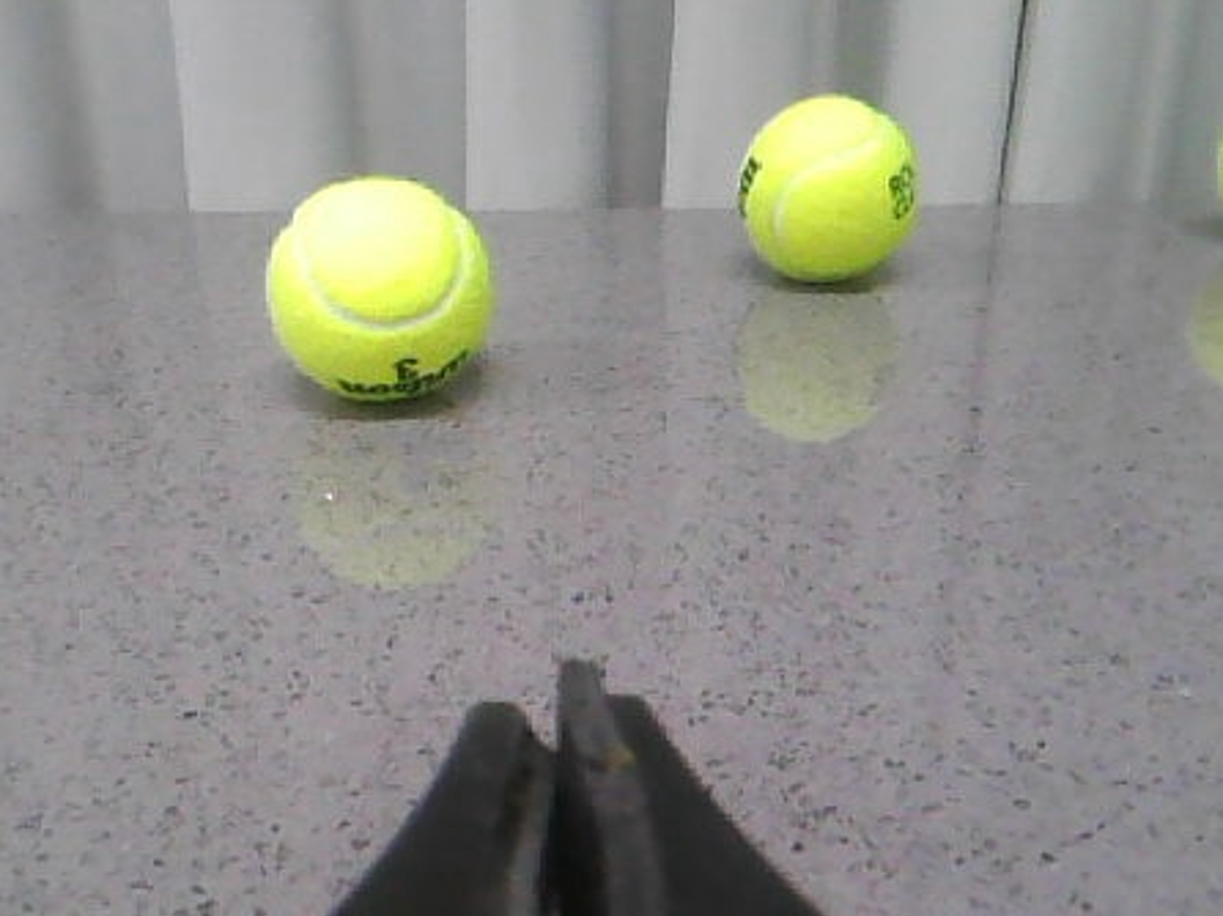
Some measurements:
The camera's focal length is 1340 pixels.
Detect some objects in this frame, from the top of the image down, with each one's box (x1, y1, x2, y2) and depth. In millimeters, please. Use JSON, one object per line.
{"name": "yellow tennis ball", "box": [738, 96, 919, 282], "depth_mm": 480}
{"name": "yellow tennis ball", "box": [266, 176, 494, 400], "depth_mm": 373}

